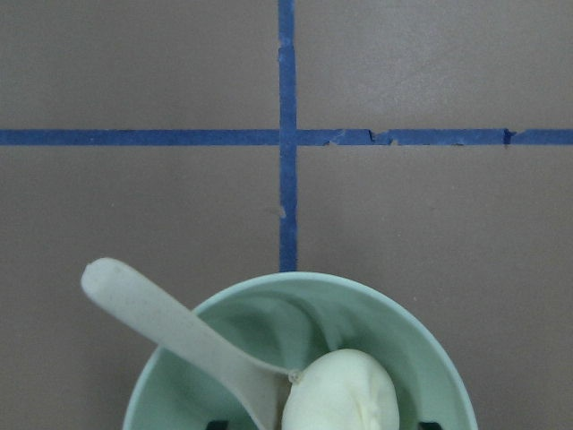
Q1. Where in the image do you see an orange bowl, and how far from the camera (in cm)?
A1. I don't see the orange bowl anywhere in the frame.

